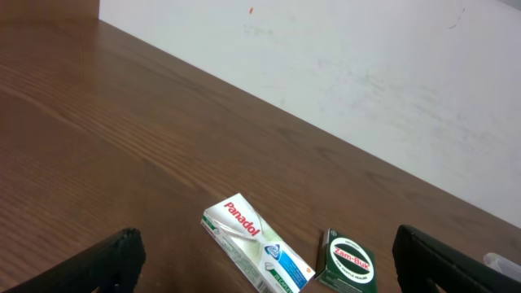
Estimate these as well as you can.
If the camera pans steadily, which direction, right or left, keeps the dark green Zam-Buk ointment box at <346, 273> in view the longest?
(1) left
(2) right
=> 2
The dark green Zam-Buk ointment box at <346, 273> lands on which side, left or right, if the image is flipped side-to-side?
(1) left
(2) right
=> 1
